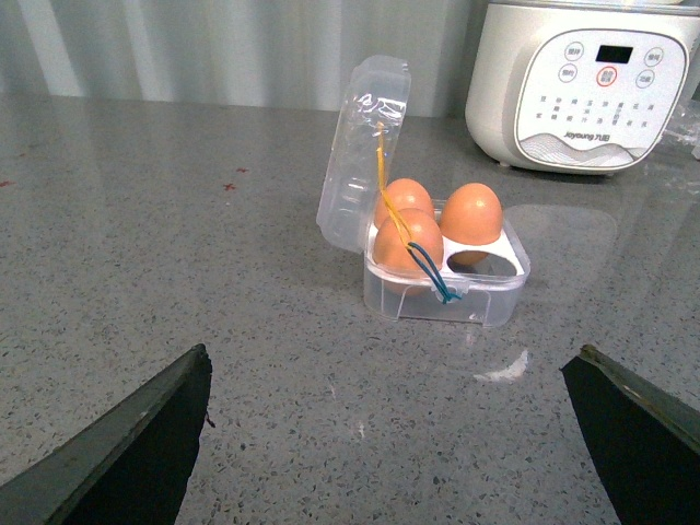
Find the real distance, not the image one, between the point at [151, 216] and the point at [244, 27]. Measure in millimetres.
~445 millimetres

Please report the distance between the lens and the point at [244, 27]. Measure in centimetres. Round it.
~67 centimetres

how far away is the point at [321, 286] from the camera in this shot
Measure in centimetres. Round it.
~29 centimetres

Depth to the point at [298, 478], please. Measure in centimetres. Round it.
~18 centimetres

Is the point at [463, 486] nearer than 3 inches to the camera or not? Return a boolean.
False

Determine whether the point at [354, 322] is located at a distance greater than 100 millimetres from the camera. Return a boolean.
True

